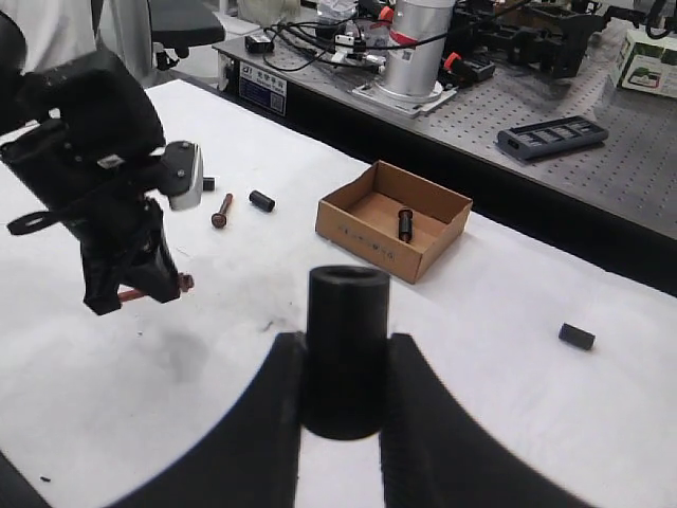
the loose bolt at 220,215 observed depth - 0.65 m
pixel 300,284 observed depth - 0.60 m
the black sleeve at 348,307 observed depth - 0.11 m
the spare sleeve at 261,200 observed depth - 0.69 m
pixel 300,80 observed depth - 0.92 m
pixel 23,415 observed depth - 0.44 m
